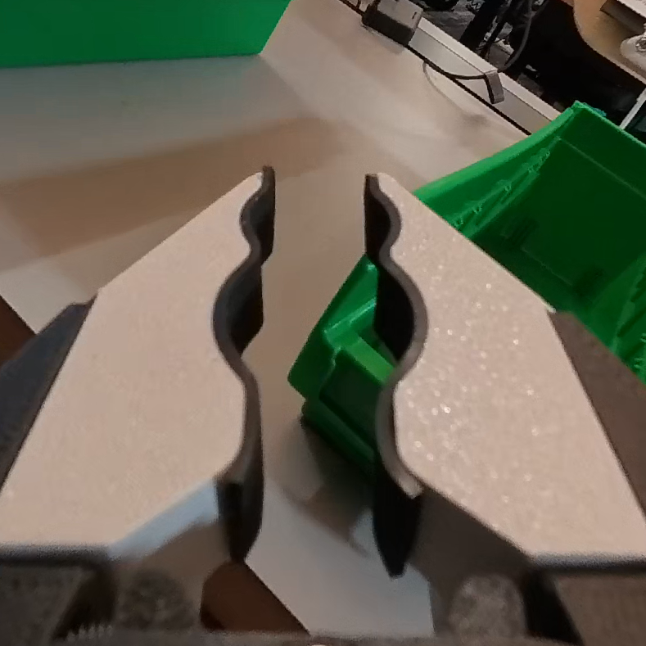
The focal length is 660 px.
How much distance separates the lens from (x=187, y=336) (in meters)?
0.089

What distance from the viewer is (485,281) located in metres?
0.099

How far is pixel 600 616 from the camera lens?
0.063 m

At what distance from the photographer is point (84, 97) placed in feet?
1.121

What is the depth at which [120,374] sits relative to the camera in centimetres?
8.4

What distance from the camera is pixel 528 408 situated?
0.264ft

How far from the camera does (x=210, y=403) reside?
81 mm

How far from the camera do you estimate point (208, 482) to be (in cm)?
7.2
